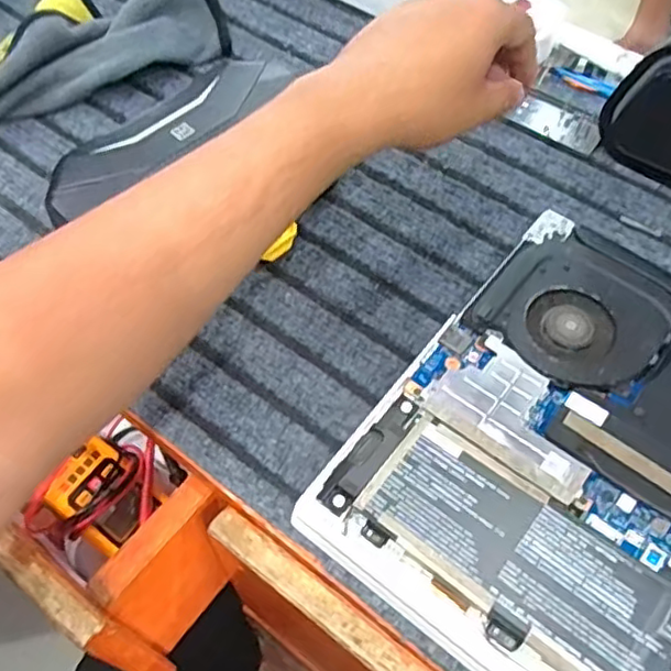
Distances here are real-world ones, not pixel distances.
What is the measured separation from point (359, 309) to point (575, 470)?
15.4 centimetres

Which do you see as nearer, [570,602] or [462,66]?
[570,602]

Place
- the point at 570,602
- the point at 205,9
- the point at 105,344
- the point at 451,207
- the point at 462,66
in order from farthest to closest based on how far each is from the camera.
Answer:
the point at 205,9 > the point at 451,207 > the point at 462,66 > the point at 570,602 > the point at 105,344

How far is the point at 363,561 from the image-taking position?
1.053 feet

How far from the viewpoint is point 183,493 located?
0.369 m

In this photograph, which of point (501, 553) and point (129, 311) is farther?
point (501, 553)

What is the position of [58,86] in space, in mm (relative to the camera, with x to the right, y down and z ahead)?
(-208, -186, 503)

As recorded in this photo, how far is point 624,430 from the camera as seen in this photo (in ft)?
1.142

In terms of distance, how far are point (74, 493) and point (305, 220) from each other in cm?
24.1

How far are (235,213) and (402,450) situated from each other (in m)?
0.143

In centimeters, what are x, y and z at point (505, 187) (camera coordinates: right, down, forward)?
(11.5, -10.0, 47.0)

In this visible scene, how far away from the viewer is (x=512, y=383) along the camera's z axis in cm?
36.2

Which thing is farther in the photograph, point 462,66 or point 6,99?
point 6,99

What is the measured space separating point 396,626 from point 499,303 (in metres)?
0.185

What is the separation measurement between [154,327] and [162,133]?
0.180 m

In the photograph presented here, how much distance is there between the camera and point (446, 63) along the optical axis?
33.9 centimetres

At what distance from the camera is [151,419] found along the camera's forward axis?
36.8 centimetres

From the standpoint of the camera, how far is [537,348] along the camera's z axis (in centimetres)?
37.6

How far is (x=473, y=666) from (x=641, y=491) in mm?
119

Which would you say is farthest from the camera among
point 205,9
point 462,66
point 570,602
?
point 205,9

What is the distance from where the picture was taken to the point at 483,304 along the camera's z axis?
1.270ft

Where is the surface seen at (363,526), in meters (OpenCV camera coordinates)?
(0.013, 0.093, 0.323)

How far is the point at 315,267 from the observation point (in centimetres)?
42.9
